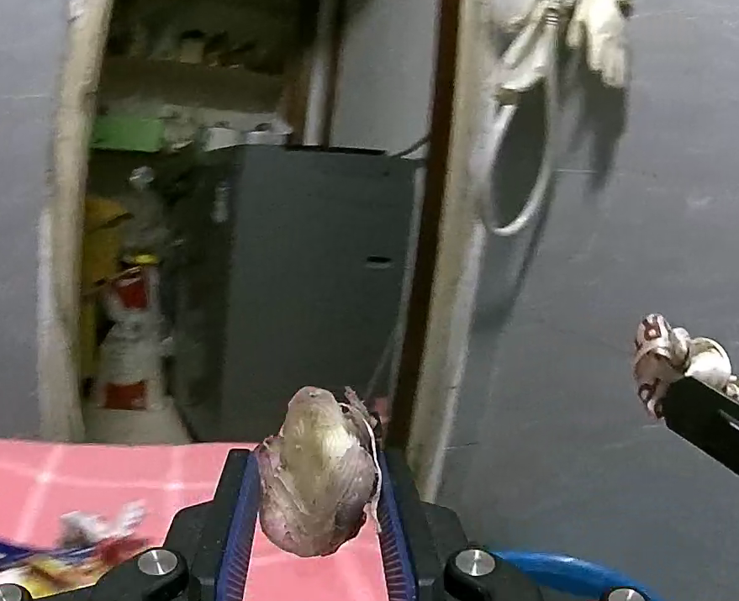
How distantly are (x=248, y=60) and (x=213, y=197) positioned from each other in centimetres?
97.5

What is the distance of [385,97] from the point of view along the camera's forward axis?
62.02 inches

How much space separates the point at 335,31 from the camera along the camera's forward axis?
1898 millimetres

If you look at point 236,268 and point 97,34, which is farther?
point 236,268

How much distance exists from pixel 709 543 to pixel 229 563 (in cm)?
81.3

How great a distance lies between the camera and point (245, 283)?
3.800 feet

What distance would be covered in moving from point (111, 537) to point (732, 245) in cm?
80.2

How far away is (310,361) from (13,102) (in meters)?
0.92

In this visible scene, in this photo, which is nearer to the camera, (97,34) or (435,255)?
(97,34)

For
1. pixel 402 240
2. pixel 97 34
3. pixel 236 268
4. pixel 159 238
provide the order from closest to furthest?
pixel 97 34 → pixel 236 268 → pixel 402 240 → pixel 159 238

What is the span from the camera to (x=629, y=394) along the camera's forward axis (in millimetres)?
772

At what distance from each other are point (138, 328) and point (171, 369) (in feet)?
0.64

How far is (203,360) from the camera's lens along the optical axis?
132.1 centimetres

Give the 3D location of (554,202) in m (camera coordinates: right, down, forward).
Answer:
(0.357, -0.190, 0.936)

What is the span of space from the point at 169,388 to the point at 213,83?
3.982 feet

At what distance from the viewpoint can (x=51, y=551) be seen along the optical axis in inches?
9.62

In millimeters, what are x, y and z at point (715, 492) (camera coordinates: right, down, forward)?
(523, 270, 601)

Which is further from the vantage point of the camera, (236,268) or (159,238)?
(159,238)

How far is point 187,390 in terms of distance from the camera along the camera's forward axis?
1.48 metres

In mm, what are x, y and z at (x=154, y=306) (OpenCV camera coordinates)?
(-712, 14, 1611)

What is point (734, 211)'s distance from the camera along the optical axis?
0.61m

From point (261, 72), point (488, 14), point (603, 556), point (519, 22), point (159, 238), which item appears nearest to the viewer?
point (603, 556)

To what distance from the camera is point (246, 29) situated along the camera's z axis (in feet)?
6.21
